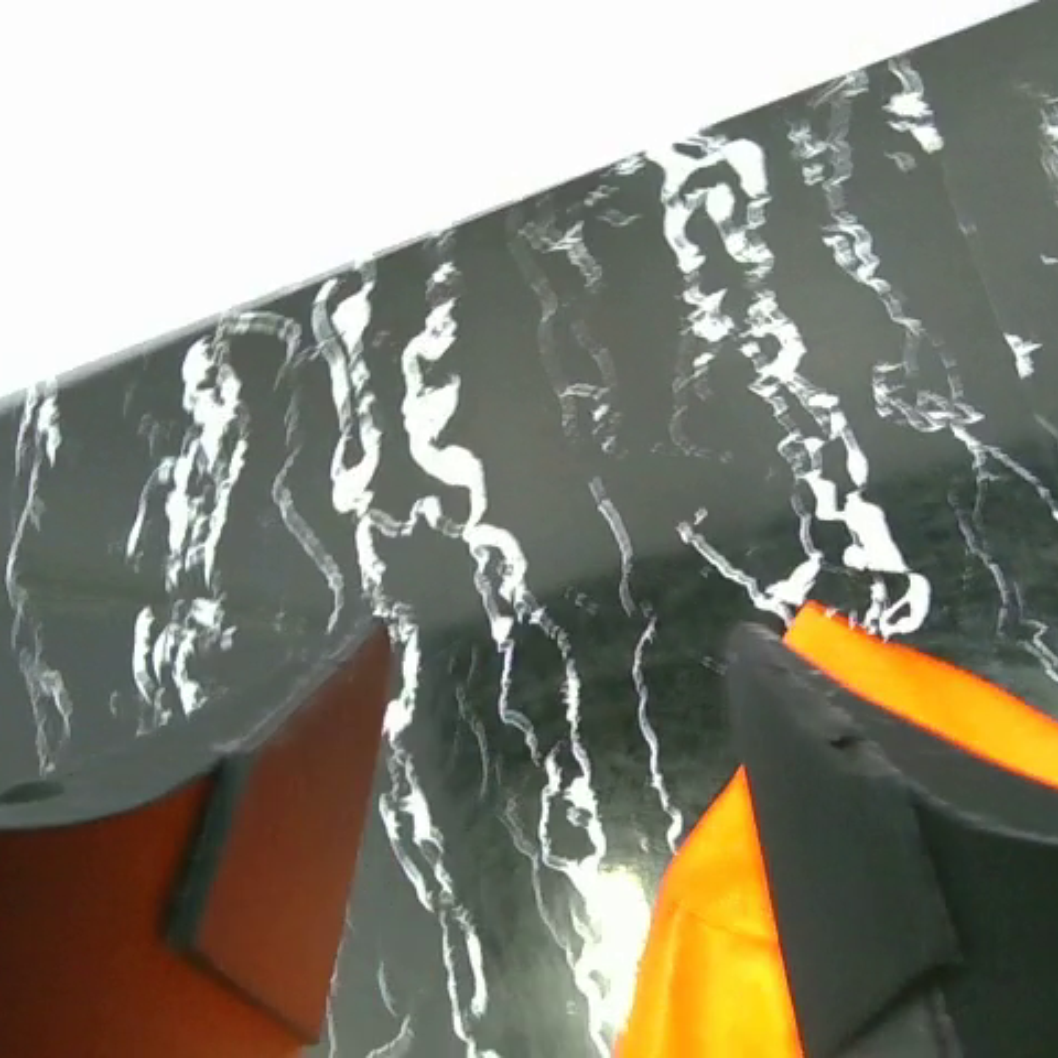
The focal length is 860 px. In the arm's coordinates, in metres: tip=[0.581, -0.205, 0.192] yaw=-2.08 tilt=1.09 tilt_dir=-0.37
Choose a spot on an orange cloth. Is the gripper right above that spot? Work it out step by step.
Orange cloth: pixel (710, 986)
Spot straight below the gripper: (682, 687)
Gap right in the image: about 0.009 m
Gap up in the image: about -0.097 m
Image right, in the arm's axes = (cos(yaw), sin(yaw)) = (cos(-2.08), sin(-2.08)) = (-0.487, -0.873)
Image up, in the arm's axes = (-sin(yaw), cos(yaw)) = (0.873, -0.487)
Move = gap right * image right + gap up * image up = 0.009 * (-0.487, -0.873) + (-0.097) * (0.873, -0.487) = (-0.089, 0.039) m
Target = tip + move = (0.581, -0.205) + (-0.089, 0.039) = (0.492, -0.166) m
Length of the move = sqrt((-0.089)^2 + 0.039^2) = 0.097 m
Lined up (within 0.02 m)? 0.097 >= 0.02, so no
